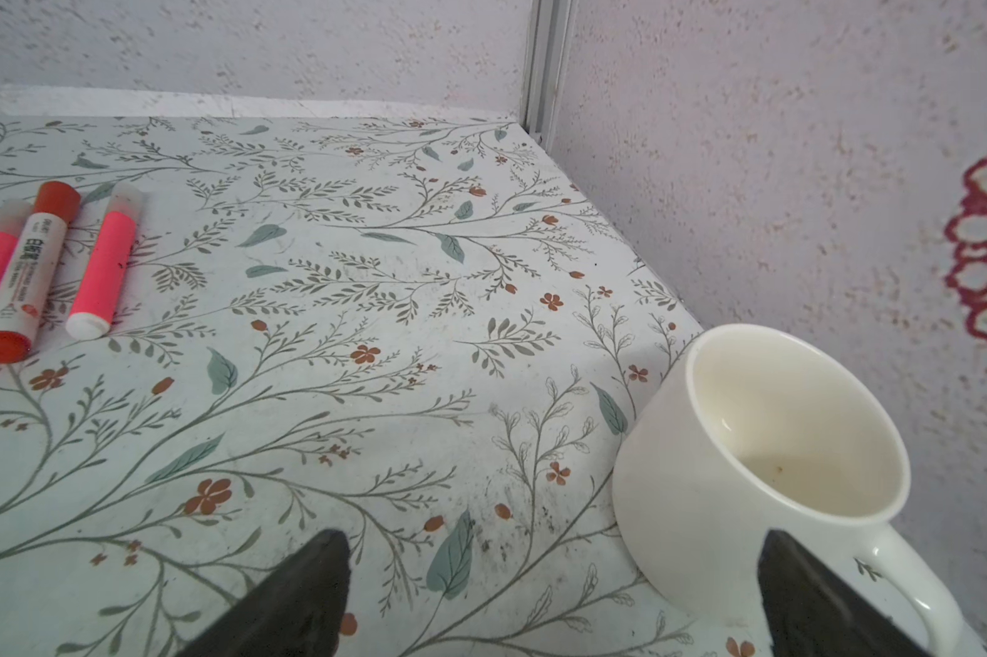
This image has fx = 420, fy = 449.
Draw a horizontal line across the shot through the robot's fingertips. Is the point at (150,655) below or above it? The point at (150,655) appears below the robot's fingertips in the shot.
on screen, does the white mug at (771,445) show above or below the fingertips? The white mug at (771,445) appears above the fingertips in the image.
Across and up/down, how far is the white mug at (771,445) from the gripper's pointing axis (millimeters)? The gripper should go 111 mm right and 63 mm down.
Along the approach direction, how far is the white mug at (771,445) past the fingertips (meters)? 0.10 m forward.
